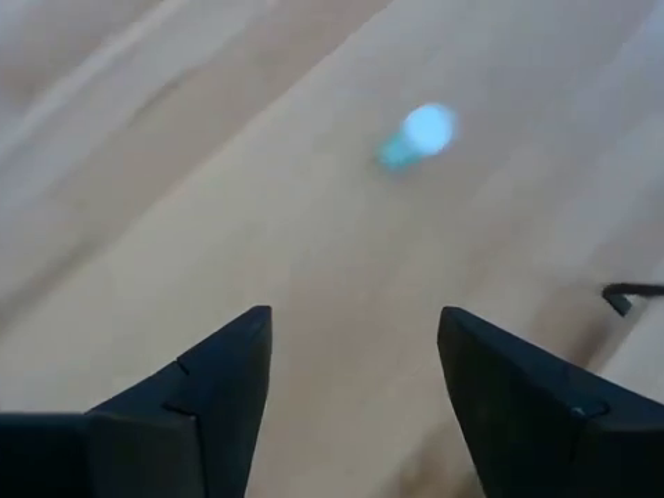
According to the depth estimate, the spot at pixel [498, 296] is 32.6 centimeters from the camera.
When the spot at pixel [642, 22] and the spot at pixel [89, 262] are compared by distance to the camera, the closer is the spot at pixel [89, 262].
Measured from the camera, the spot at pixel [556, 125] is 34.2 centimeters away.
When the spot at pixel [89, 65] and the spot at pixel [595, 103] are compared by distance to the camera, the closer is the spot at pixel [89, 65].
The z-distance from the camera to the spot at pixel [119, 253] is 27.3 centimeters.
